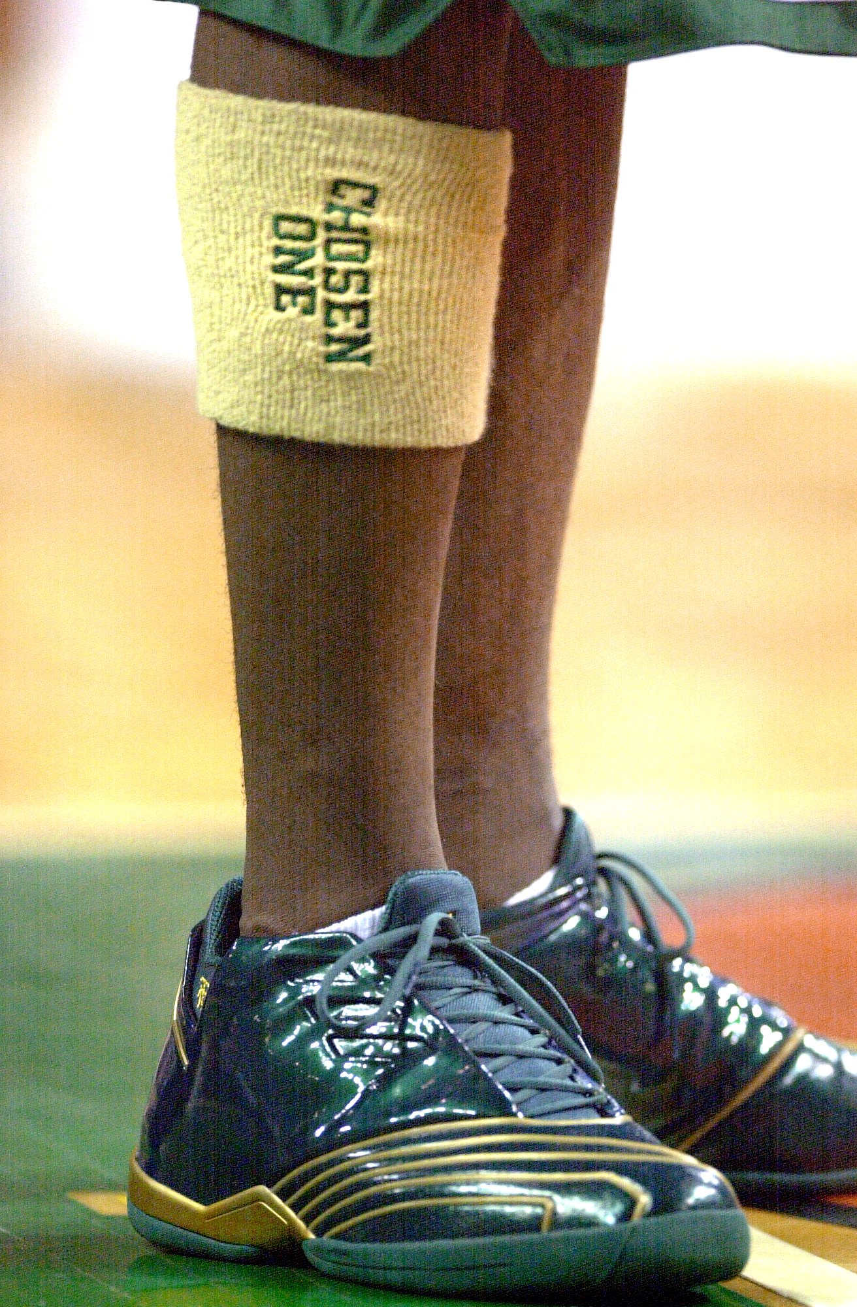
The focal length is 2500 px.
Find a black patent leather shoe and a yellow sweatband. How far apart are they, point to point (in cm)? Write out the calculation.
Black patent leather shoe: at (410, 1116), depth ≈ 113.3 cm
Yellow sweatband: at (341, 268), depth ≈ 115.3 cm
Gap across the image ≈ 38.8 cm
Depth gap = 115.3 − 113.3 = 2.0 cm
Total distance = √(gap across the image² + depth gap²) = √(38.8² + 2.0²) = 38.9 cm
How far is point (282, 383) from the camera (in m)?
1.16
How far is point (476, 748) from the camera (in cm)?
142.0
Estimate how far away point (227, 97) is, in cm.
115.7
